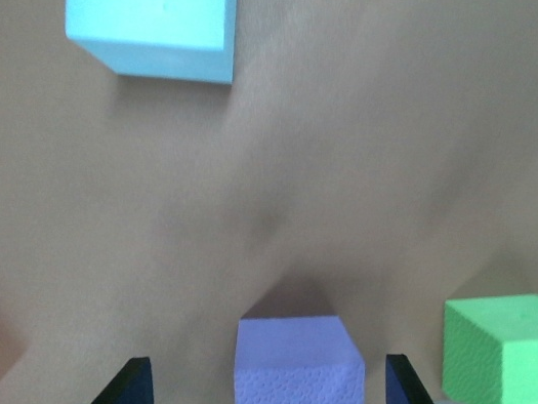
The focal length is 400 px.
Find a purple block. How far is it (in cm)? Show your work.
Location: (298, 367)
Opposite edges: (235, 389), (363, 389)
Size in pixels = 363 − 235 = 128 px
Physical size ≈ 5.8 cm
Depth = focal length × physical size / size in pixels = 400 × 5.8 / 128 = 18.1 cm
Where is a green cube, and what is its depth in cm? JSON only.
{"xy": [526, 360], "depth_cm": 18.9}
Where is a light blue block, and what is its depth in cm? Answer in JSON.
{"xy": [162, 24], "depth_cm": 15.4}
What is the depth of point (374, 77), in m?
0.221
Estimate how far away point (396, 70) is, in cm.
22.2
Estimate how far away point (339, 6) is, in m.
0.215
